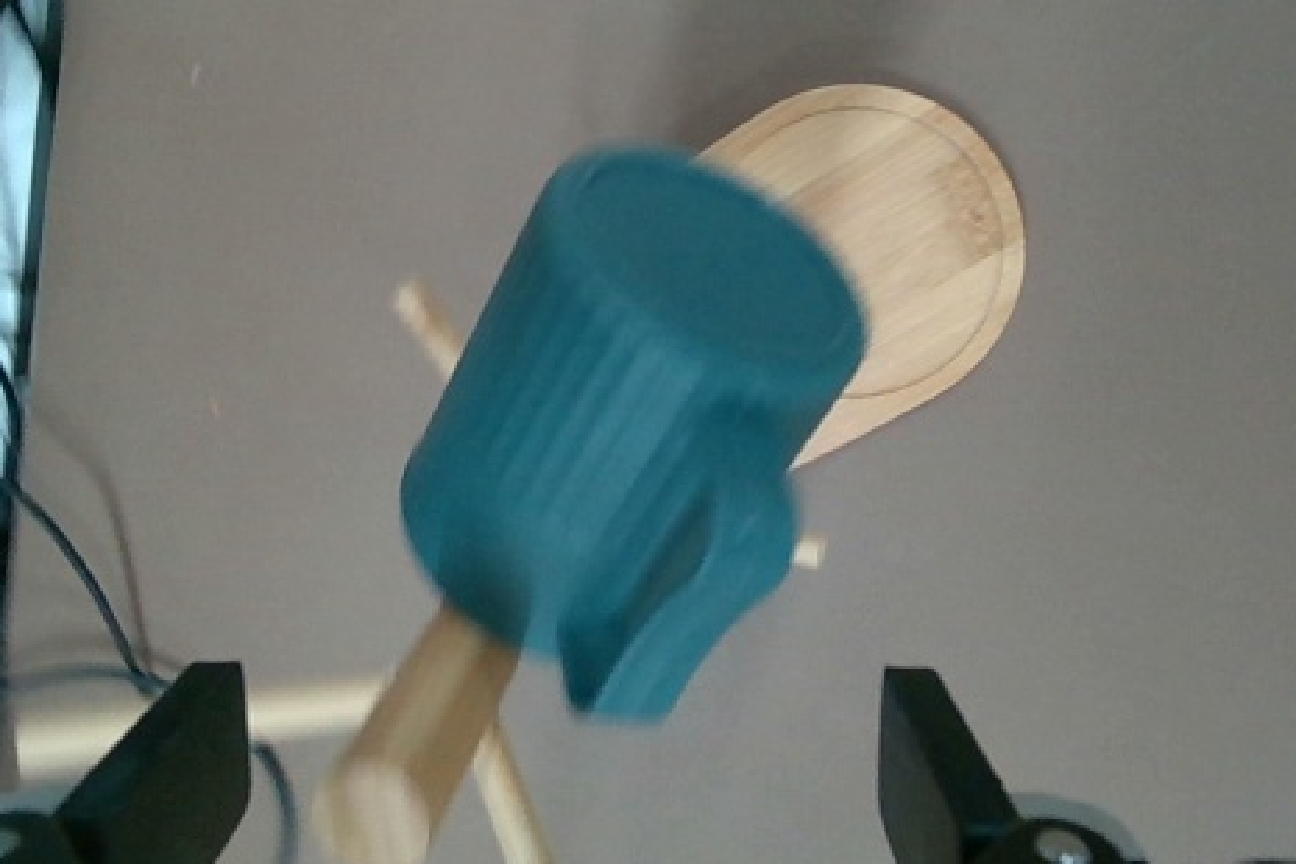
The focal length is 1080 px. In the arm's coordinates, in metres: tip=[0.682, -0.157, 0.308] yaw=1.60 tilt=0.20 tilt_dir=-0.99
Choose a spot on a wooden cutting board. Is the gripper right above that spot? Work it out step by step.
Wooden cutting board: at (896, 185)
Spot straight below the gripper: (630, 571)
Error right in the picture ≈ 0.067 m
Error up in the picture ≈ 0.062 m
Picture right, in the arm's axes = (cos(yaw), sin(yaw)) = (cos(1.60), sin(1.60)) = (-0.029, 1.000)
Picture up, in the arm's axes = (-sin(yaw), cos(yaw)) = (-1.000, -0.029)
Move = error right · picture right + error up · picture up = 0.067 · (-0.029, 1.000) + 0.062 · (-1.000, -0.029) = (-0.064, 0.065) m
New position = tip + move = (0.682, -0.157) + (-0.064, 0.065) = (0.618, -0.092) m
Length of the move = √((-0.064)² + 0.065²) = 0.091 m
Lined up (within 0.02 m)? 0.091 ≥ 0.02, so no
